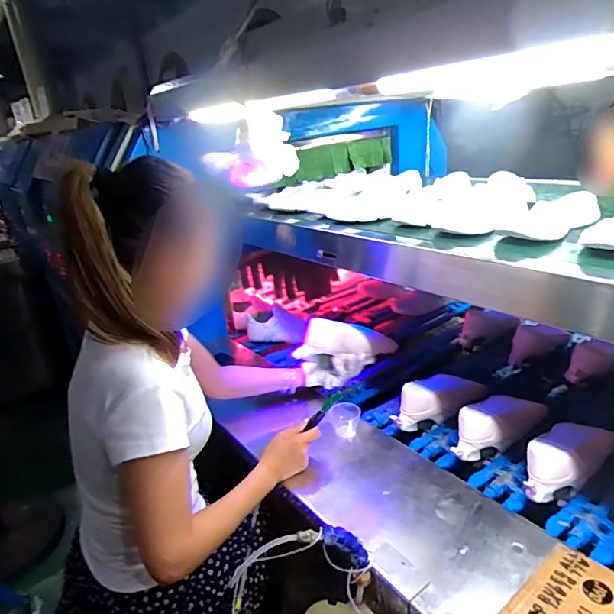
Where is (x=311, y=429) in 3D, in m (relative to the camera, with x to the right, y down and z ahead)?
(0.009, 0.223, 0.848)

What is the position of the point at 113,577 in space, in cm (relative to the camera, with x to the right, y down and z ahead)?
(-31.5, 44.0, 75.1)

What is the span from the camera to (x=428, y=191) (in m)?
1.137

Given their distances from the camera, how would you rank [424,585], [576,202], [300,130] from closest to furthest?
[424,585] → [576,202] → [300,130]

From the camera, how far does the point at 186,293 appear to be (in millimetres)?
822

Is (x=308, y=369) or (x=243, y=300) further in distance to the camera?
(x=243, y=300)

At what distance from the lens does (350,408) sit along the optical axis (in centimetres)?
94.9

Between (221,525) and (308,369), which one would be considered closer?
(221,525)

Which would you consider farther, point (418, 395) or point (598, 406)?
point (598, 406)

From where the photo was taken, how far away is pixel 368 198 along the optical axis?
3.666 feet

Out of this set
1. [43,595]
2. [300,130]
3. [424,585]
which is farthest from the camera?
[300,130]

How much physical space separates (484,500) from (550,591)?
0.162 m

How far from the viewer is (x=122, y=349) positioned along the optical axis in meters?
0.668

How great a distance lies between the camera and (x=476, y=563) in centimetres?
65.1

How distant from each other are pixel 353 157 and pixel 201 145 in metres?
0.551

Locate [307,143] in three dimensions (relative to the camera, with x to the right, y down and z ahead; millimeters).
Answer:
(1, -532, 1541)

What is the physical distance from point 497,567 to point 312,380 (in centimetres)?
50.6

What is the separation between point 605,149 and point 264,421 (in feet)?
4.300

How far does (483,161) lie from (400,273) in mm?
705

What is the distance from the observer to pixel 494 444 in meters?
0.859

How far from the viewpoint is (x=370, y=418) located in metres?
1.021

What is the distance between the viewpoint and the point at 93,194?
0.638 meters

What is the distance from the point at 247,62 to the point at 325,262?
32.52 inches
